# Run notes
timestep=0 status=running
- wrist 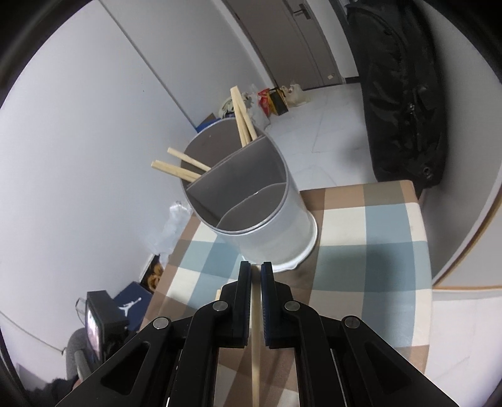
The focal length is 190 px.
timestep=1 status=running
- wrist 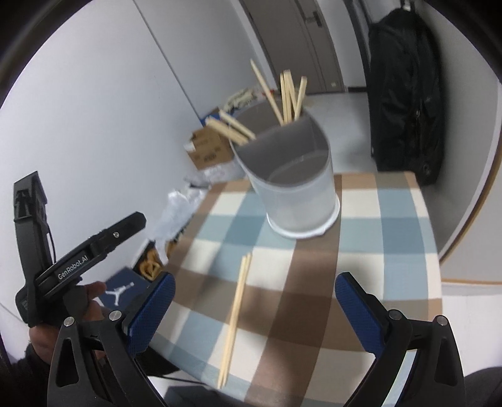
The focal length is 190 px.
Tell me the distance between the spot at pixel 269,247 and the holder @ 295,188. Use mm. 119 mm
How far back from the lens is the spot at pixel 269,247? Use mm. 288 mm
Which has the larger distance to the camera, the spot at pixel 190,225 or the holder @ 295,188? The spot at pixel 190,225
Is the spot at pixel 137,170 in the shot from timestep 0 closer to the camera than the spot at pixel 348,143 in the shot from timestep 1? Yes
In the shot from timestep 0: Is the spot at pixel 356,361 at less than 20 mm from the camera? No
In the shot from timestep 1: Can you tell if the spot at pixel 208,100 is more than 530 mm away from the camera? Yes
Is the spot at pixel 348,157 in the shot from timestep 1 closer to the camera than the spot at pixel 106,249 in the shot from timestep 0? No
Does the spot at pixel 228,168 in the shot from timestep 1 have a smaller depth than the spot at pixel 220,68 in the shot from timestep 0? Yes
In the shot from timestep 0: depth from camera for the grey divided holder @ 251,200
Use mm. 193 mm
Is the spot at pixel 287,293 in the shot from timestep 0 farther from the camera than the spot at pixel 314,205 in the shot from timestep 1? No
